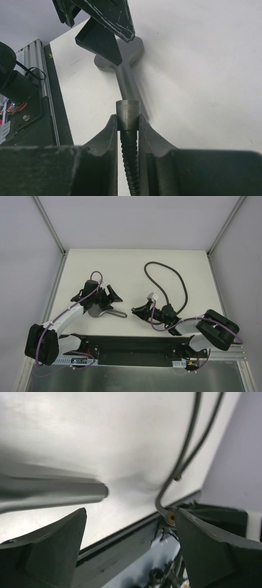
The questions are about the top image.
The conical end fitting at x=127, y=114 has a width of 2 cm.
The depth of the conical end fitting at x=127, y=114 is 13 cm.
